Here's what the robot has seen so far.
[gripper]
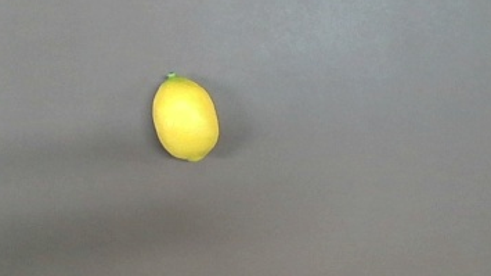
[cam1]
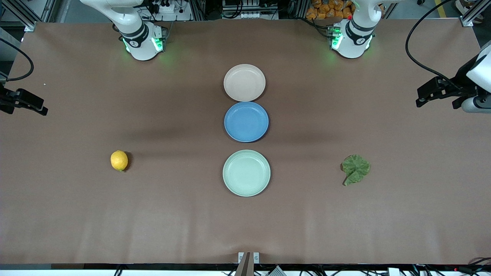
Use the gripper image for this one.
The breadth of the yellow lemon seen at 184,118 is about 8 centimeters.
